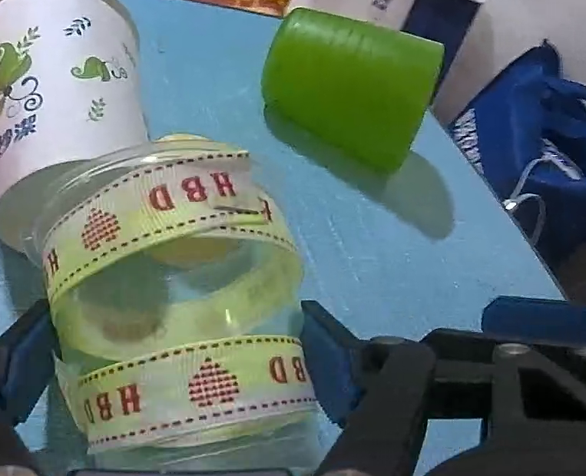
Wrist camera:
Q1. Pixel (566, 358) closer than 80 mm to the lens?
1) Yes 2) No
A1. 2) No

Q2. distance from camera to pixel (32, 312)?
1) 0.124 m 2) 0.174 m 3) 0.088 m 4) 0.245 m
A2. 1) 0.124 m

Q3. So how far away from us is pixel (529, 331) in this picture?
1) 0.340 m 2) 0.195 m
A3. 2) 0.195 m

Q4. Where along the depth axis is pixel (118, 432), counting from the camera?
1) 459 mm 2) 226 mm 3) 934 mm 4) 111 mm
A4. 4) 111 mm

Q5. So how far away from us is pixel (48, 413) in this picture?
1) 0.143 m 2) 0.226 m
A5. 1) 0.143 m

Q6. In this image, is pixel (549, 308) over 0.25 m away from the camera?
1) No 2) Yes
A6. 1) No

